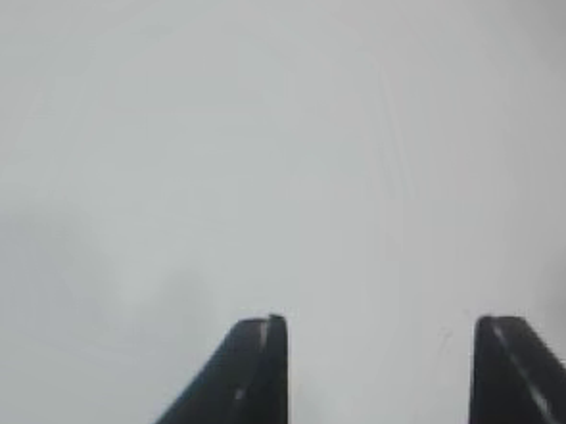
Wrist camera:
how far away is the point at 478,288 from the camera in this shot
Measure in cm.
Its depth is about 36.6 centimetres.
What distance is the point at 219,93 from the camera at? Measure in cm.
It's roughly 43.7 centimetres from the lens.
hey which is further back, the point at 18,357 or the point at 256,376
The more distant is the point at 18,357.
The point at 365,68 is how far from the camera? Measure in cm.
Roughly 43.0 centimetres.
Not the pixel distance, the real one: how far is the point at 365,68 from the point at 350,175? Measure in cm.
Close to 5.9 centimetres.
Where along the depth axis is the point at 350,175, counting from the camera? Measure in cm.
I'd say 40.2 centimetres.
The point at 390,221 and the point at 478,288: distance? Measure in cm.
Just about 4.7 centimetres.
